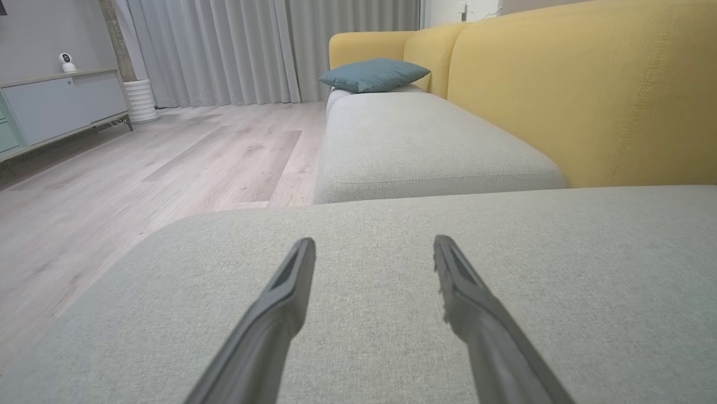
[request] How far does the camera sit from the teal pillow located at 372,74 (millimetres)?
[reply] About 1645 millimetres.
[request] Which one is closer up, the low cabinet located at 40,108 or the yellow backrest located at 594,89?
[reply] The yellow backrest is closest.
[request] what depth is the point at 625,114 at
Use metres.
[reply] Depth: 0.549 metres.
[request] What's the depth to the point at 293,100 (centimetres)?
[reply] It's roughly 362.6 centimetres from the lens.
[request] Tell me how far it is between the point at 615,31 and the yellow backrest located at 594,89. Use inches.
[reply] Around 4.3 inches.
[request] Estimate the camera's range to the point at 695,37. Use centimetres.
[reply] Approximately 46.6 centimetres.
